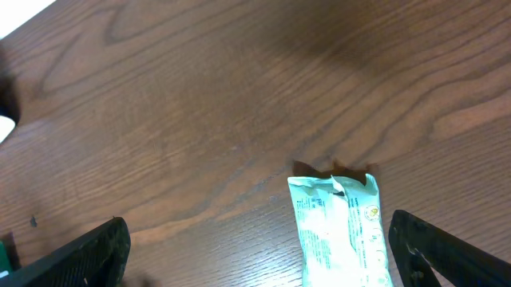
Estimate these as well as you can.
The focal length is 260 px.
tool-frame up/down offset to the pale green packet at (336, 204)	6.7 centimetres down
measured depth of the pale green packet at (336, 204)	21.8 centimetres
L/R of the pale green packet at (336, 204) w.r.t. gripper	Right
